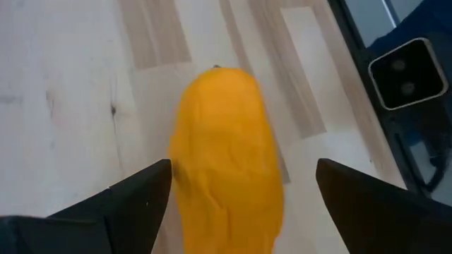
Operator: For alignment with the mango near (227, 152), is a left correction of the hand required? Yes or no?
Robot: yes
